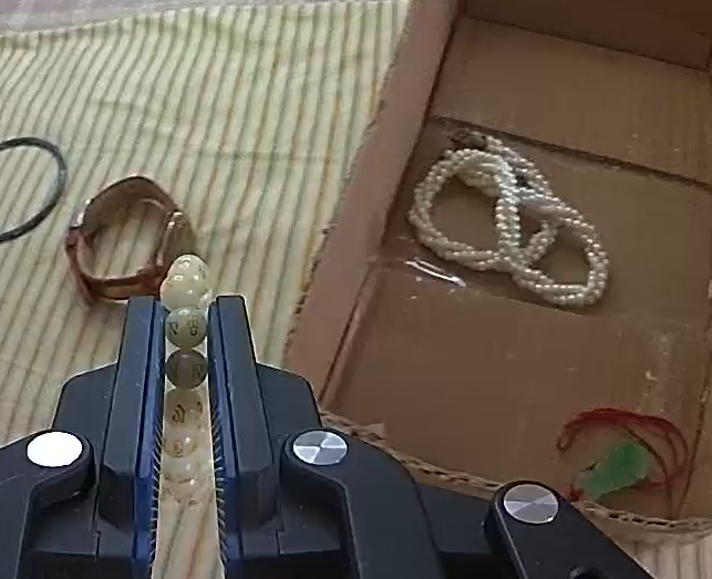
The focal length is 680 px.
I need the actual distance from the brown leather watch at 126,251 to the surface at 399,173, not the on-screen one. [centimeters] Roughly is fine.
13
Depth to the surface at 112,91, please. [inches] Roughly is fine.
14
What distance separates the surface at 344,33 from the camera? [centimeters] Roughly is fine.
36
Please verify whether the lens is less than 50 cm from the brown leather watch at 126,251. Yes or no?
Yes.
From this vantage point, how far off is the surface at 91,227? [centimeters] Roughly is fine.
30
